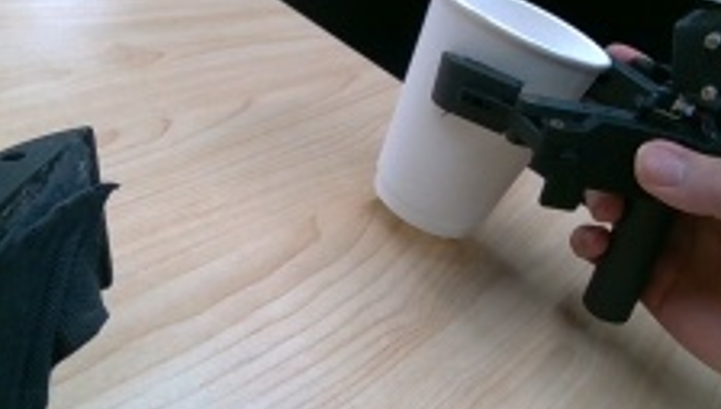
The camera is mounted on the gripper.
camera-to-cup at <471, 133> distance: 0.315 m
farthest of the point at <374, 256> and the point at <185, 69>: The point at <185, 69>
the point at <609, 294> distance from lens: 0.326 m
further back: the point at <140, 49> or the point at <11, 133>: The point at <140, 49>
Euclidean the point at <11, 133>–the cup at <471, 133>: 0.211 m
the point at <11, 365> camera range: 0.074 m
